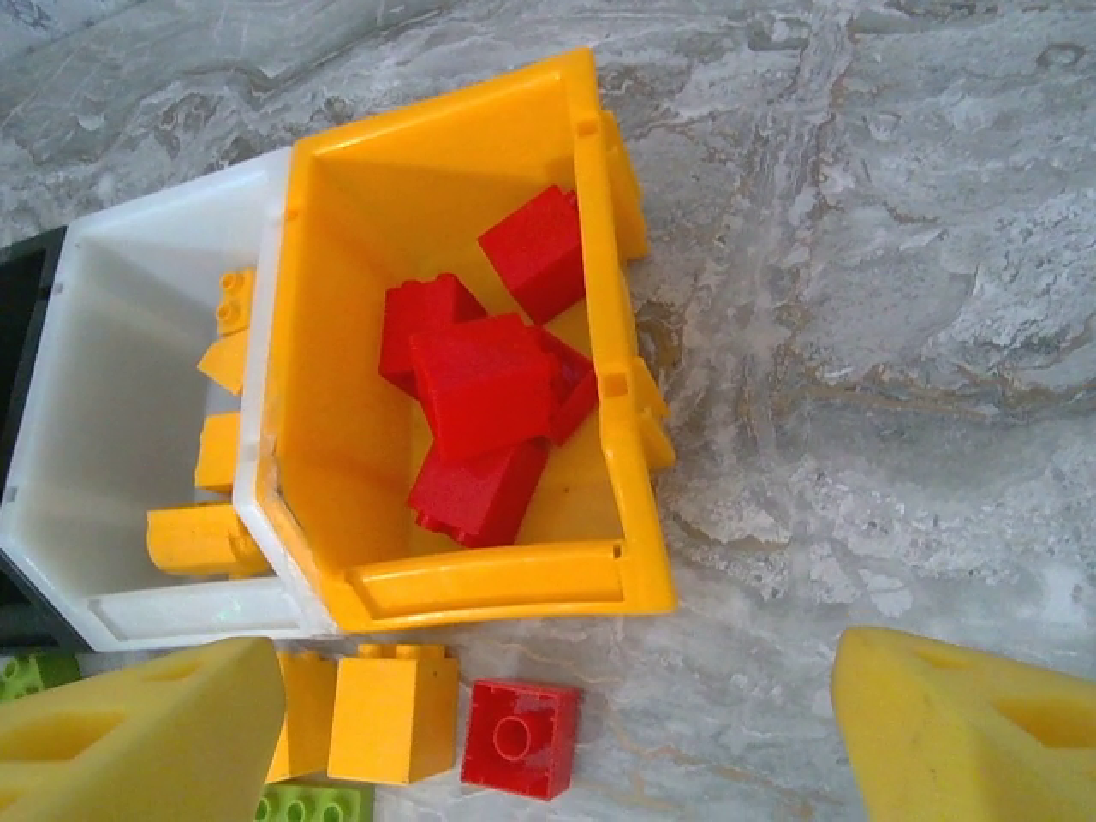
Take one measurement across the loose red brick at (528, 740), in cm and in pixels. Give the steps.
True size ≈ 3.5 cm
Endpoints: (469, 733), (574, 746)
Size in pixels = √((574 − 469)² + (746 − 733)²) = 106 px
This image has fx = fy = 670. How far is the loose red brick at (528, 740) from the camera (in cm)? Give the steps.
Distance = focal length × true size / size in pixels = 670 × 3.5 / 106 = 22.1 cm
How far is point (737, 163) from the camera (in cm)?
27.7
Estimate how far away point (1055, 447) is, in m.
0.207
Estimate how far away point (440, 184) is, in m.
0.263
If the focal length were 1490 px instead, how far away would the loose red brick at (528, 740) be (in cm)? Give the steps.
Distance = focal length × true size / size in pixels = 1490 × 3.5 / 106 = 49.2 cm
